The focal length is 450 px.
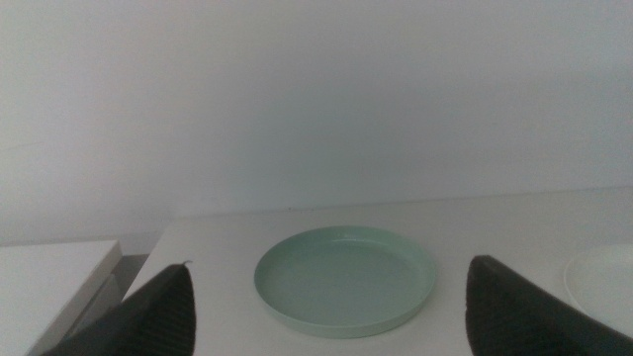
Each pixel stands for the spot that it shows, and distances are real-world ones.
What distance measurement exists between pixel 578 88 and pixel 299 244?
426mm

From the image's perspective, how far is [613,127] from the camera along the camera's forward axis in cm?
62.4

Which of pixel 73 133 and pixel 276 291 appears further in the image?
pixel 73 133

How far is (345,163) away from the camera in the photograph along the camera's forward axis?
63.1cm

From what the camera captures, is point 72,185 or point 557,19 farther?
point 72,185

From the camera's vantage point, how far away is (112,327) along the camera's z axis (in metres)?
0.08

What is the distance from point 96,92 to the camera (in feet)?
1.90

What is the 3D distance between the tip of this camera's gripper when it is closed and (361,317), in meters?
0.31

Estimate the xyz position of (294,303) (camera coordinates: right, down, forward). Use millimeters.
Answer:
(-27, 121, 440)

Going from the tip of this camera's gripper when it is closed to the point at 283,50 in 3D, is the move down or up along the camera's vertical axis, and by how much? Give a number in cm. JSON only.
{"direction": "up", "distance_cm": 19.3}

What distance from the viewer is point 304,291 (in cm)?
45.7

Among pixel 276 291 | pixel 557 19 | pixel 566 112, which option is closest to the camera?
pixel 276 291

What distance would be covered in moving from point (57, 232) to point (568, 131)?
742 mm

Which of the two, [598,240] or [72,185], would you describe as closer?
[598,240]

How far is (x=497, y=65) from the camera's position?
586 mm

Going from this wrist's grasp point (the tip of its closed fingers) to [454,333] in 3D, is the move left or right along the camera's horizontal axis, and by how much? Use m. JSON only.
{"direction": "right", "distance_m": 0.111}

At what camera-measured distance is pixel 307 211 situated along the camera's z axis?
648 millimetres

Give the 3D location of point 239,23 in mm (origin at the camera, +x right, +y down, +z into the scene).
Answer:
(-100, -194, 554)

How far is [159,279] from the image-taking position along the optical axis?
104 mm

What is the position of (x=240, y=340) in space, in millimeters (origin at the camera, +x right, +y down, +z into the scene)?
(-71, 142, 398)

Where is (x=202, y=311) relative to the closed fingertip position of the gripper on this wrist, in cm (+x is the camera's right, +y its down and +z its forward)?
(-12.0, 10.0, 32.1)

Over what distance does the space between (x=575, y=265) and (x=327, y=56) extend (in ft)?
1.21

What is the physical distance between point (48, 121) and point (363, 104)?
0.42 metres

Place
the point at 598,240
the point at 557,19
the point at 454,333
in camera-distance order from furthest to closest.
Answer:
the point at 557,19 > the point at 598,240 > the point at 454,333

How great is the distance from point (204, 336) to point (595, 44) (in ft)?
1.92

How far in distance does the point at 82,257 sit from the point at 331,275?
316mm

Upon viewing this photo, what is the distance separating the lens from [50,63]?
564 mm
